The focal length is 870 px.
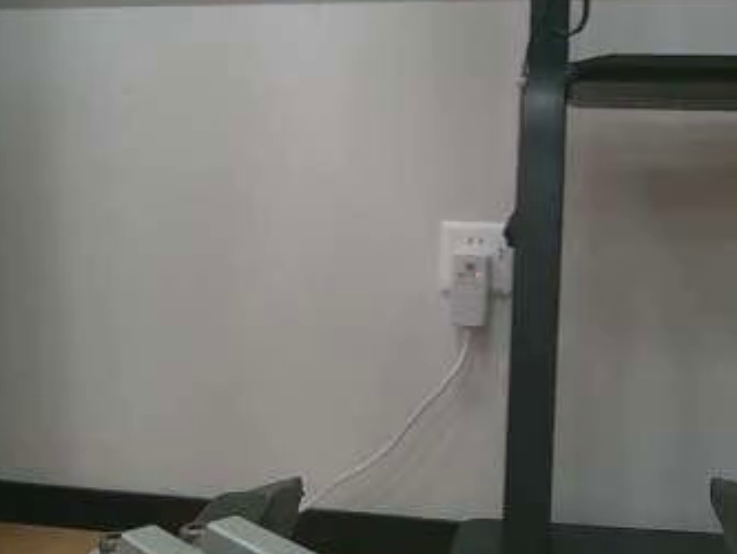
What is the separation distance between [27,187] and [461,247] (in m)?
0.57

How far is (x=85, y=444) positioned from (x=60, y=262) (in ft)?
0.80

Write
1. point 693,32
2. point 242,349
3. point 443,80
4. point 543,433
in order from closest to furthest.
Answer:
point 543,433 < point 693,32 < point 443,80 < point 242,349

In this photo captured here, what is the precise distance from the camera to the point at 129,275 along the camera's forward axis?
1.15 metres

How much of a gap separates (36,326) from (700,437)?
0.86m

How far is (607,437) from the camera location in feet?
3.30

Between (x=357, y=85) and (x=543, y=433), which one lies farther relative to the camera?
(x=357, y=85)

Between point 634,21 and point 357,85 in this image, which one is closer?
point 634,21

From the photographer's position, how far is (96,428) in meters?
1.19

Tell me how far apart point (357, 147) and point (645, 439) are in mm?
489

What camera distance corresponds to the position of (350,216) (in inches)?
41.75

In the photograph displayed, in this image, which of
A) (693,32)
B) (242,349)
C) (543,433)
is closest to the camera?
(543,433)

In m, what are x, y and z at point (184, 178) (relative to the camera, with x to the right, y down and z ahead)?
(-0.226, -0.122, 1.112)

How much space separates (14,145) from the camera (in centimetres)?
116.9

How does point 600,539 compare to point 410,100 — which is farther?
point 410,100

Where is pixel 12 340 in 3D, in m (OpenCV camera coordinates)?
(-0.471, 0.085, 1.207)

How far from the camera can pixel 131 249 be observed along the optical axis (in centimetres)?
114.3

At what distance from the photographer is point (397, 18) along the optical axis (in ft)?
3.34

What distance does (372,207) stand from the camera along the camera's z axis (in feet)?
3.45

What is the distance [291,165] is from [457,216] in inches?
8.39

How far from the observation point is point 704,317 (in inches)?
37.85

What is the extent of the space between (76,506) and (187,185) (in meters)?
0.46

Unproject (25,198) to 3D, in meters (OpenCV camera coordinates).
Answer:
(-0.441, -0.101, 1.175)
